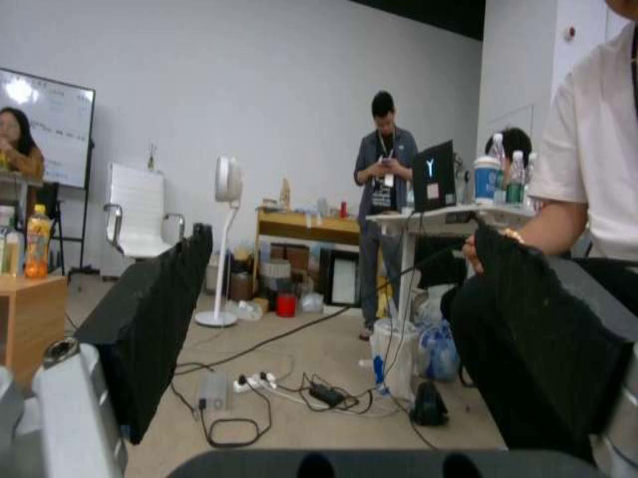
Of point (79, 187) and point (121, 184), the more distant from the viewpoint is point (79, 187).
The actual distance between point (303, 192) and point (259, 283) is close to 1.32 m.
The distance from the camera to point (259, 283) comes out to 3.27 m.
